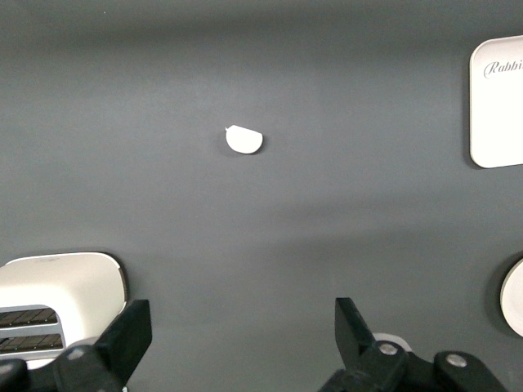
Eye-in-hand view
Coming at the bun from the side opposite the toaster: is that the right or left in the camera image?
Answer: Right
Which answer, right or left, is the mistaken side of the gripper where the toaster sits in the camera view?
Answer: Right
